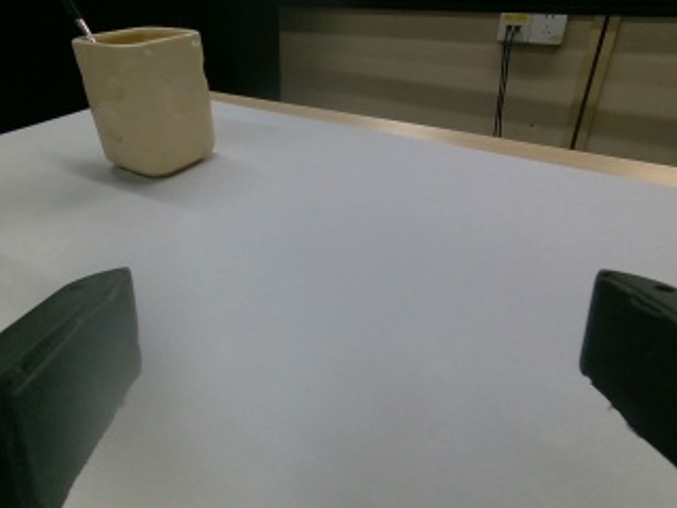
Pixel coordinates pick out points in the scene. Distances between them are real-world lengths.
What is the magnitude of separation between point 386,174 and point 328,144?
0.292 feet

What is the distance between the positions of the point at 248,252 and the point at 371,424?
0.474 feet

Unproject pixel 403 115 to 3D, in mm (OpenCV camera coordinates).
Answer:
(218, -472, 1575)

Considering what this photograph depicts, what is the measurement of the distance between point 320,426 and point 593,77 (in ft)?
4.629

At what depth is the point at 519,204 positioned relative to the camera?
337mm

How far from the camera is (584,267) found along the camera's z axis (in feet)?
0.885

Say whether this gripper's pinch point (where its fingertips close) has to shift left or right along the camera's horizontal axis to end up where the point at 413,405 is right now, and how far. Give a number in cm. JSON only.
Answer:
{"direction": "right", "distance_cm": 2.7}

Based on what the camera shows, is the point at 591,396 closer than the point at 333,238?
Yes

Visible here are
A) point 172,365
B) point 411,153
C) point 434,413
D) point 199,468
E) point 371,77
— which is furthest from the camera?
point 371,77

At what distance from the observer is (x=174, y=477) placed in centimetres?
16.6

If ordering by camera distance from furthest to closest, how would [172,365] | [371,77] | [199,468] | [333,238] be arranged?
1. [371,77]
2. [333,238]
3. [172,365]
4. [199,468]

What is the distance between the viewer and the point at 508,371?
0.206 m

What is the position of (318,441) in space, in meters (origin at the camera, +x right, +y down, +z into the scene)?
(-0.008, 0.072, 0.177)

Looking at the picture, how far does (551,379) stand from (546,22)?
1327 mm

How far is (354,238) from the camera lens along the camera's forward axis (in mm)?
303

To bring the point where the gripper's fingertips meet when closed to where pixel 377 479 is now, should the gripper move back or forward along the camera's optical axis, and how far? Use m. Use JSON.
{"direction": "forward", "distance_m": 0.052}

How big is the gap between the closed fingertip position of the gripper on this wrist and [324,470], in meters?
0.092

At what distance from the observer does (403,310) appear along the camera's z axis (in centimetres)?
24.2

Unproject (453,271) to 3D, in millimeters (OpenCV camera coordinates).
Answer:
(66, 10, 269)

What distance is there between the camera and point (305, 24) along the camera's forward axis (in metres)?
1.572

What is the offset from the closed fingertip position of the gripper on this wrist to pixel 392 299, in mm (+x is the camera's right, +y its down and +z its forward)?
(25, 18, 137)

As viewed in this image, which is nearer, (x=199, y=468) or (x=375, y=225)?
(x=199, y=468)

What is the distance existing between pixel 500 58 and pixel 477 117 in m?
0.182

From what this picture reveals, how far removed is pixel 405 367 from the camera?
20.9 centimetres

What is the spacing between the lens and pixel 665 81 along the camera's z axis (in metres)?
1.215

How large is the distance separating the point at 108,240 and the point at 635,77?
1398mm

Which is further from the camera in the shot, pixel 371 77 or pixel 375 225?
pixel 371 77
